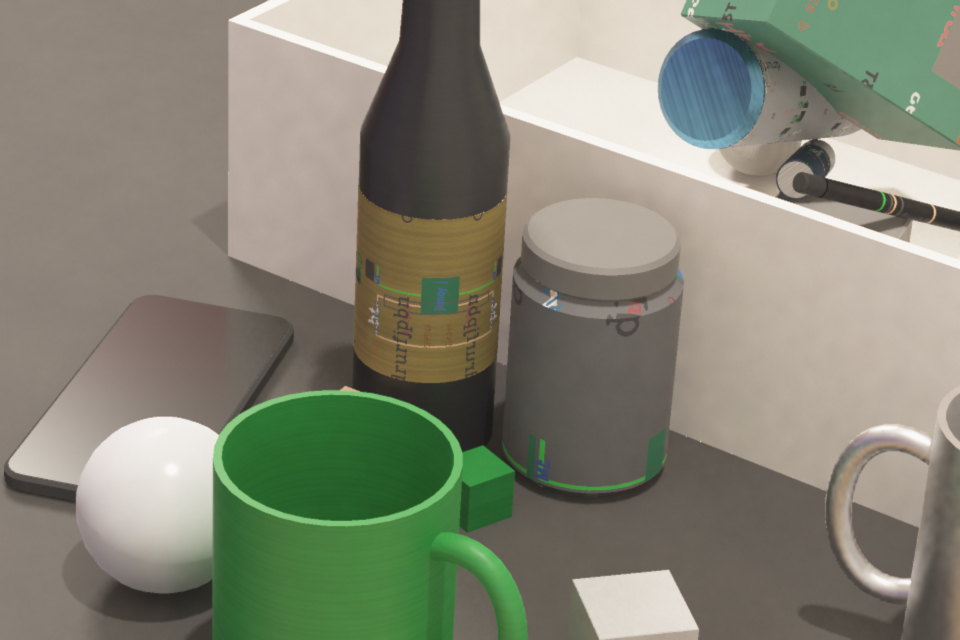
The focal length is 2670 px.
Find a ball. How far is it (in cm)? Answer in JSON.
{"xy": [151, 505], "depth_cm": 97.7}
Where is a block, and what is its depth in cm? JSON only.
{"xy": [485, 489], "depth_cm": 105.9}
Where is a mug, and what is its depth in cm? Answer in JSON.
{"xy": [936, 527], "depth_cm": 95.0}
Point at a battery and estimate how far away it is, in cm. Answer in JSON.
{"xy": [806, 161], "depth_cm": 119.4}
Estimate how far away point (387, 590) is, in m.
0.901
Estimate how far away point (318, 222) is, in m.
1.210
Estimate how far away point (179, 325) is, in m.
1.178
